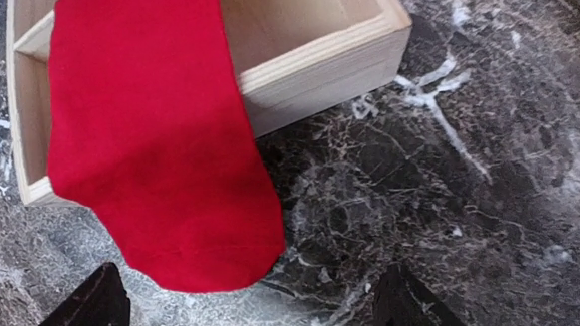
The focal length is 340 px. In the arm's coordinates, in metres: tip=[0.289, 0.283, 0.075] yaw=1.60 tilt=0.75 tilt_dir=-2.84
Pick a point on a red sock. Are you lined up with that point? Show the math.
Red sock: pixel (153, 148)
Spot straight below the gripper: (291, 254)
Error right in the picture ≈ -0.036 m
Error up in the picture ≈ 0.038 m
Picture right, in the arm's axes = (cos(yaw), sin(yaw)) = (cos(1.60), sin(1.60)) = (-0.029, 1.000)
Picture up, in the arm's axes = (-sin(yaw), cos(yaw)) = (-1.000, -0.029)
Move = error right × picture right + error up × picture up = -0.036 × (-0.029, 1.000) + 0.038 × (-1.000, -0.029) = (-0.037, -0.037) m
Goal = tip + move = (0.289, 0.283) + (-0.037, -0.037) = (0.252, 0.246) m
Distance to move = √((-0.037)² + (-0.037)²) = 0.052 m
Lined up (within 0.02 m)? 0.052 ≥ 0.02, so no
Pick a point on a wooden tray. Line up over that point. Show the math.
Wooden tray: pixel (317, 25)
Spot straight below the gripper: (291, 254)
Error right in the picture ≈ 0.015 m
Error up in the picture ≈ 0.103 m
Picture right, in the arm's axes = (cos(yaw), sin(yaw)) = (cos(1.60), sin(1.60)) = (-0.029, 1.000)
Picture up, in the arm's axes = (-sin(yaw), cos(yaw)) = (-1.000, -0.029)
Move = error right × picture right + error up × picture up = 0.015 × (-0.029, 1.000) + 0.103 × (-1.000, -0.029) = (-0.103, 0.012) m
Goal = tip + move = (0.289, 0.283) + (-0.103, 0.012) = (0.186, 0.295) m
Distance to move = √((-0.103)² + 0.012²) = 0.104 m
Lined up before moving (within 0.02 m)? 0.104 ≥ 0.02, so no
